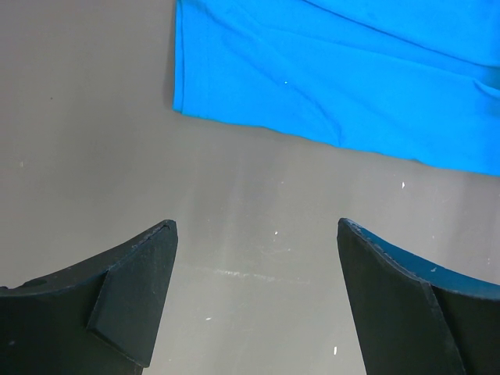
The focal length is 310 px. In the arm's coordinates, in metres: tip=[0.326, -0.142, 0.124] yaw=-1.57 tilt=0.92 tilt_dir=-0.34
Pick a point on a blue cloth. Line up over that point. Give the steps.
Blue cloth: at (389, 77)
Going straight down, the gripper lands at: (204, 209)
Gap right in the picture ≈ 0.181 m
Gap up in the picture ≈ 0.125 m
Picture right, in the arm's axes = (cos(yaw), sin(yaw)) = (cos(-1.57), sin(-1.57)) = (0.001, -1.000)
Picture up, in the arm's axes = (-sin(yaw), cos(yaw)) = (1.000, 0.001)
Move = gap right · picture right + gap up · picture up = 0.181 · (0.001, -1.000) + 0.125 · (1.000, 0.001) = (0.125, -0.181) m
New position = tip + move = (0.326, -0.142) + (0.125, -0.181) = (0.451, -0.323) m
Distance to move = √(0.125² + (-0.181)²) = 0.220 m
Already lined up (within 0.02 m)? 0.220 ≥ 0.02, so no
